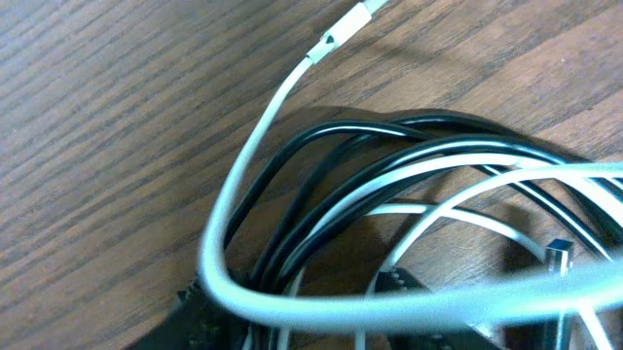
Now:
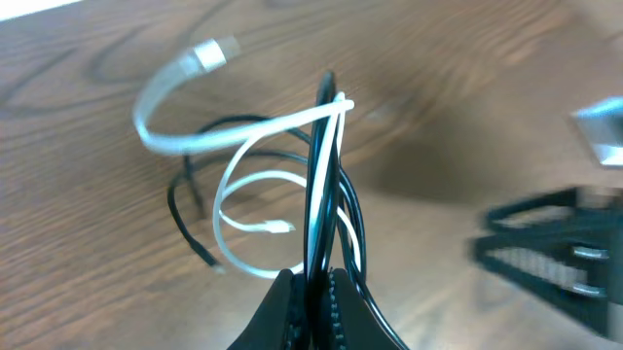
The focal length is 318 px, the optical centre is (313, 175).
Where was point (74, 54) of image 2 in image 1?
out of view
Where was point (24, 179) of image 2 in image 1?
out of view
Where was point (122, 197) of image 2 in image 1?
[77, 182]
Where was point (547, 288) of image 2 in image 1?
moved
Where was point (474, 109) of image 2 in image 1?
out of view
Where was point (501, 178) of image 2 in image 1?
out of view
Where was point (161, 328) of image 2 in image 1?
out of view
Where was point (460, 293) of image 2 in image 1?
out of view
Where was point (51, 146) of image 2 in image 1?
out of view
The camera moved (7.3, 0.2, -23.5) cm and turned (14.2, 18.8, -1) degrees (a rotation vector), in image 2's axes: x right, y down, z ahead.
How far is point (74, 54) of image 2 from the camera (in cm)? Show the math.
Same point in image 1: out of view, so can't triangulate
Depth by eye ≈ 34.8 cm
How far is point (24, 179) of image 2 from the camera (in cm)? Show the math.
Same point in image 1: out of view, so can't triangulate
Depth by eye ≈ 29.8 cm
